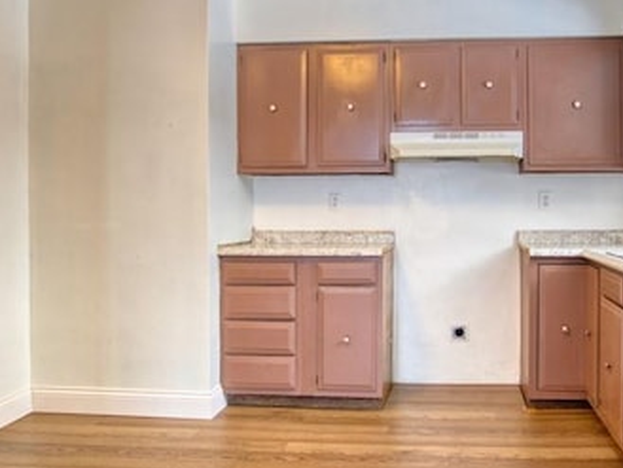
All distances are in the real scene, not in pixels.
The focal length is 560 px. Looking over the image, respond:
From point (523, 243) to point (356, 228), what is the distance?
1.05m

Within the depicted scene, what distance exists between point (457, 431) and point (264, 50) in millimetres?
2419

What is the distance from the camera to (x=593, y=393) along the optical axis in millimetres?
2644

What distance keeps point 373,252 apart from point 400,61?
3.77ft

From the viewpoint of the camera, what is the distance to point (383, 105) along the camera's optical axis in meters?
3.25

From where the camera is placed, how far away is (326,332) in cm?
313

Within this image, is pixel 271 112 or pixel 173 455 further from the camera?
pixel 271 112

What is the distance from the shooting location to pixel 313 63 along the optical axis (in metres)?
3.35

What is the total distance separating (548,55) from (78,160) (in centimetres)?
271

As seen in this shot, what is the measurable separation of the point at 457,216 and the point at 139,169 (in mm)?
1859

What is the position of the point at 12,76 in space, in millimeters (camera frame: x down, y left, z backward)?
(-846, 1556, -3283)

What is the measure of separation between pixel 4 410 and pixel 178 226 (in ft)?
4.20

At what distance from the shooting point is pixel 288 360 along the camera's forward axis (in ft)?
10.5

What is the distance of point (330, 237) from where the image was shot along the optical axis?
3.59 m

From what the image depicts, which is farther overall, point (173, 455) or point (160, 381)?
point (160, 381)

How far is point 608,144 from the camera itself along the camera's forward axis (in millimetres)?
2977

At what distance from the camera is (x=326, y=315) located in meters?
3.13

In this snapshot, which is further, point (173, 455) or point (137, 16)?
point (137, 16)

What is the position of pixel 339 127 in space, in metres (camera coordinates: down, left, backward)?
(-0.63, -0.18, -3.31)

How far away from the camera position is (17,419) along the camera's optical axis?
3303 millimetres

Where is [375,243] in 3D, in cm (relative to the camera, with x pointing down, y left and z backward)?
(6, -42, -346)
